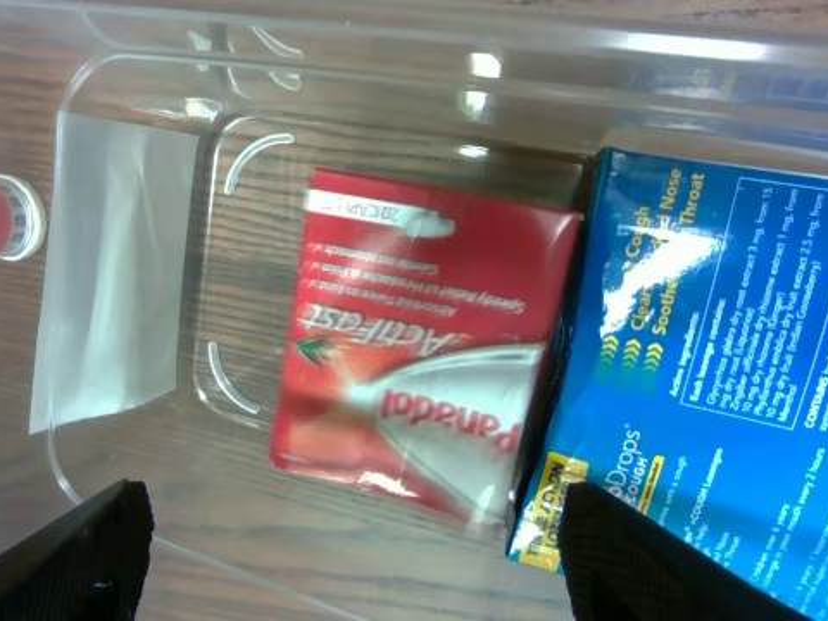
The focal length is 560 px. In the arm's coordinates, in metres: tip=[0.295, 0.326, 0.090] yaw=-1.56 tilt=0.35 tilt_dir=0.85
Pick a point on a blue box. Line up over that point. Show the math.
Blue box: pixel (728, 416)
Where the gripper would land: (408, 392)
Offset right in the picture ≈ 0.077 m
Offset up in the picture ≈ 0.003 m
Picture right, in the arm's axes = (cos(yaw), sin(yaw)) = (cos(-1.56), sin(-1.56)) = (0.011, -1.000)
Picture up, in the arm's axes = (-sin(yaw), cos(yaw)) = (1.000, 0.011)
Move = offset right × picture right + offset up × picture up = 0.077 × (0.011, -1.000) + 0.003 × (1.000, 0.011) = (0.004, -0.077) m
Goal = tip + move = (0.295, 0.326) + (0.004, -0.077) = (0.299, 0.249) m
Distance to move = √(0.004² + (-0.077)²) = 0.077 m
Already lined up (within 0.02 m)? 0.077 ≥ 0.02, so no
